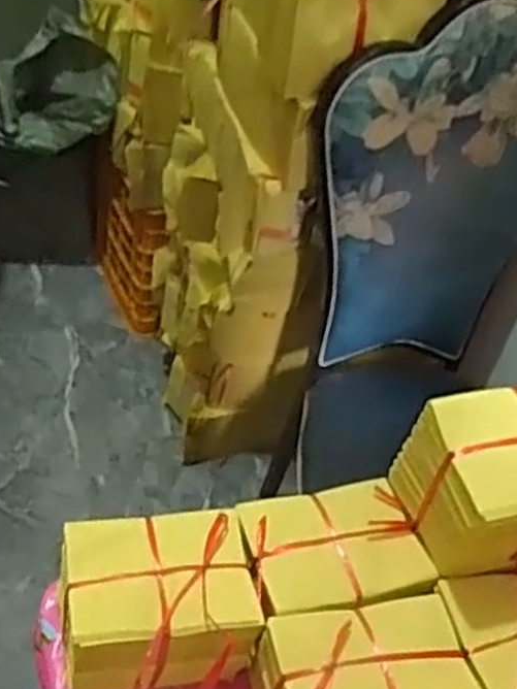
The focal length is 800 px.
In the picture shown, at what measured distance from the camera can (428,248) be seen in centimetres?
139.7

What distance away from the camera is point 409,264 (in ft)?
4.63

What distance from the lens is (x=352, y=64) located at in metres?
1.24

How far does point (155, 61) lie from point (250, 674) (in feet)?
4.27

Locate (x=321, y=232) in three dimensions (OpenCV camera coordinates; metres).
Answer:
(0.104, -0.187, 1.441)

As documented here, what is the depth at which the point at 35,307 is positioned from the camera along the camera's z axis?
2.08 m

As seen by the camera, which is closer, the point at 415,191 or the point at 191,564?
the point at 191,564

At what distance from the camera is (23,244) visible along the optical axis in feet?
8.85

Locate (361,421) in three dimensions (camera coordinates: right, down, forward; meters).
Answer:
(0.190, 0.148, 1.511)

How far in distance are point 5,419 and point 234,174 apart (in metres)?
0.80

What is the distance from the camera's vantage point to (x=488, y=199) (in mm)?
1365

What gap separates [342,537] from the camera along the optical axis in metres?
0.73

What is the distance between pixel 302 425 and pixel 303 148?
1.583ft

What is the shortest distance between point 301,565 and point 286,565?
14 mm

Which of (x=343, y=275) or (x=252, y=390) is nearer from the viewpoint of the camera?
(x=343, y=275)

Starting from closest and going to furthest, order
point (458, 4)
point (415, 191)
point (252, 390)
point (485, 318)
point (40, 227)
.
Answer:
point (458, 4) < point (415, 191) < point (485, 318) < point (252, 390) < point (40, 227)

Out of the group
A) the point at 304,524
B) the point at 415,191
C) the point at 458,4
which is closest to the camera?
the point at 304,524

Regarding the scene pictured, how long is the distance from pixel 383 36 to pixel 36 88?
3.125 ft

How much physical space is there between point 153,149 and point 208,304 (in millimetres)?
392

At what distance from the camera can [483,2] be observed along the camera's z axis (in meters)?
1.21

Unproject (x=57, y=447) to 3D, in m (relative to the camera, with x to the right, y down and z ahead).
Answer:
(-0.467, 0.238, 1.793)

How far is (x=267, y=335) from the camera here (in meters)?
1.63
